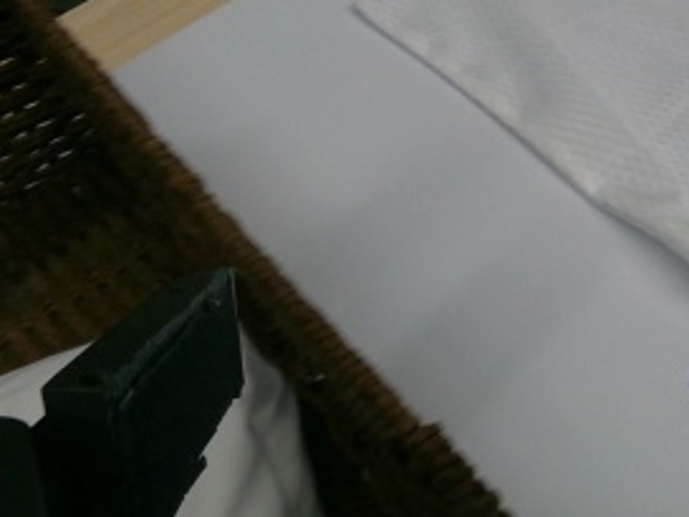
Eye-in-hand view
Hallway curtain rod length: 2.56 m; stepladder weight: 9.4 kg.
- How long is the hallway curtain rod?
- 2.56 m
- How far is the surface at x=420, y=298 away from the basket near x=8, y=175?
- Estimated: 0.213m.
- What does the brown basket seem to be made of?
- Woven wicker
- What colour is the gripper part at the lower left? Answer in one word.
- Black
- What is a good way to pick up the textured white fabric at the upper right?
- Pinch an edge and lift
- What's the distance to the surface at x=652, y=210 from the camera position?
- The camera is 0.266m from the surface at x=652, y=210.
- Which one is closer to the lens, the surface at x=518, y=61 or the surface at x=160, y=419, in this image?
- The surface at x=160, y=419 is closer.
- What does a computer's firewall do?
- It monitors network traffic and blocks connections that aren't allowed.
- how far is the surface at x=652, y=210 from the surface at x=326, y=261 in real life
- Roughly 0.170m in a straight line.
